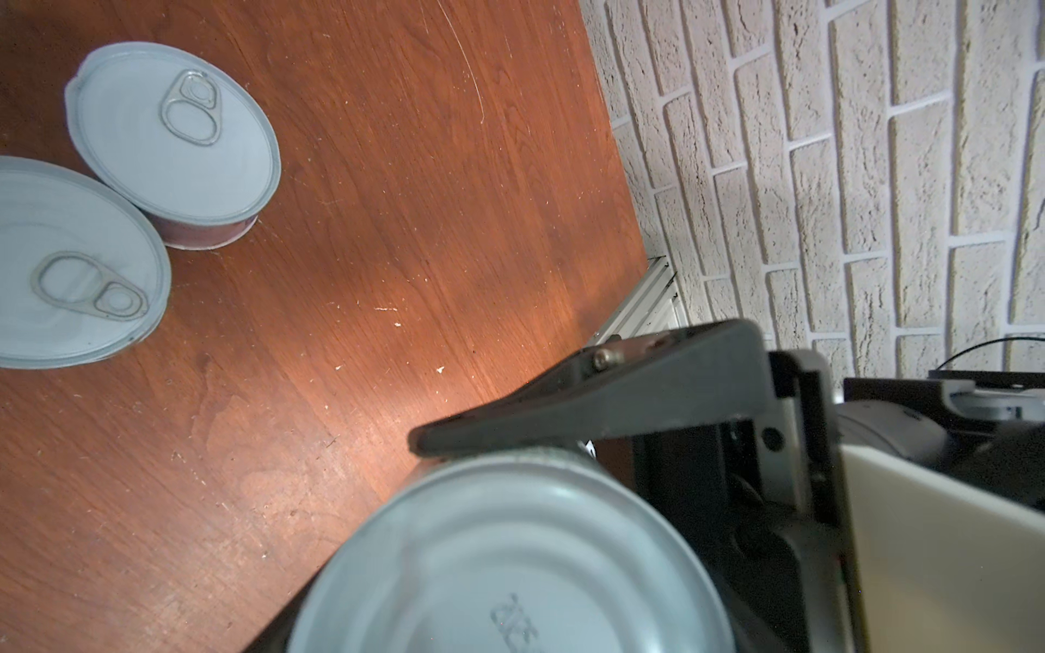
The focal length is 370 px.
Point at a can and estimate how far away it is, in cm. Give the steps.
Location: (172, 134)
Opposite edges: (119, 192), (230, 78)
Span in the image = sqrt((230 - 119)^2 + (192 - 78)^2) = 159 px
Actual span ≈ 7.3 cm
Depth = focal length * actual span / span in the image = 370 * 7.3 / 159 = 17.0 cm
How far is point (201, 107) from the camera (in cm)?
17.7
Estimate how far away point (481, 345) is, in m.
0.370
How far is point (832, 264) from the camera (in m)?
0.512
